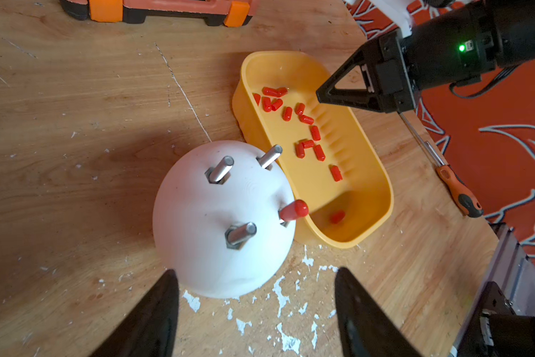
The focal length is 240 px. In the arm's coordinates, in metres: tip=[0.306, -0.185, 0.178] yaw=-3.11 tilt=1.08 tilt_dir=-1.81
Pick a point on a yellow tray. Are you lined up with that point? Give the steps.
Yellow tray: at (362, 194)
Spot straight below the gripper: (202, 288)
Error right in the image ~ 0.239 m
Error up in the image ~ 0.116 m
Image right, in the arm's axes = (cos(yaw), sin(yaw)) = (cos(-3.11), sin(-3.11)) = (-1.000, -0.032)
Image up, in the arm's axes = (-sin(yaw), cos(yaw)) = (0.032, -1.000)
Move = error right * image right + error up * image up = 0.239 * (-1.000, -0.032) + 0.116 * (0.032, -1.000) = (-0.235, -0.124) m
Goal = tip + move = (0.306, -0.185) + (-0.235, -0.124) = (0.071, -0.309) m
Distance to move = sqrt((-0.235)**2 + (-0.124)**2) = 0.266 m
Lined up (within 0.02 m)? 0.266 >= 0.02, so no
